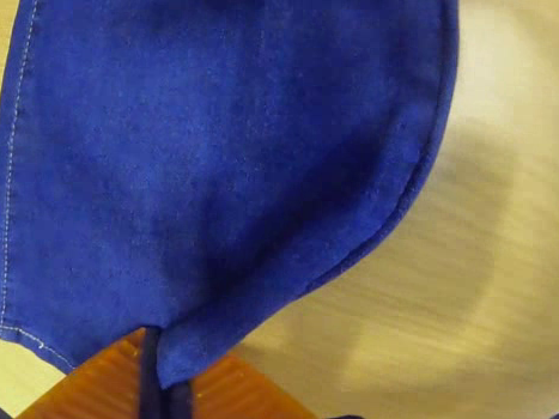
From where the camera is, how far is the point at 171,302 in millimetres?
123

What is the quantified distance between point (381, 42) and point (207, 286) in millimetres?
96

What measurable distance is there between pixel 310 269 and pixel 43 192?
0.108 m

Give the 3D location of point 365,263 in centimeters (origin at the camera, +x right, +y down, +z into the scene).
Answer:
(2.6, 1.8, 11.2)

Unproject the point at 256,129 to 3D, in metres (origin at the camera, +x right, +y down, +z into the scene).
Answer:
(-0.006, -0.025, 0.105)

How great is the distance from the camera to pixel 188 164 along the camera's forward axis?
113mm

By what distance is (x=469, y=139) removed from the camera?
97 millimetres

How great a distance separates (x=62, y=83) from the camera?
11.9 cm

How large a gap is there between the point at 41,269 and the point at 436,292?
15.0 centimetres

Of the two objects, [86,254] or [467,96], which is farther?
[86,254]

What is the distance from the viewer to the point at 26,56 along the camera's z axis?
0.397ft

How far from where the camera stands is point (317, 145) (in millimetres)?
102

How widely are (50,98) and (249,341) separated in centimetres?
12.7

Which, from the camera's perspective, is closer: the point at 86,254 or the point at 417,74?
the point at 417,74

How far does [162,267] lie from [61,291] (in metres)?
0.054

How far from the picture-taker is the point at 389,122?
0.312 ft

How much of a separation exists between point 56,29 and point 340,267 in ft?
0.463

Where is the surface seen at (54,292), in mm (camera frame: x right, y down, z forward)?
(-91, 43, 138)

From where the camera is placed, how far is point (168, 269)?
12.2cm

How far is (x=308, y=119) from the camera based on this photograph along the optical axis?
0.101 m
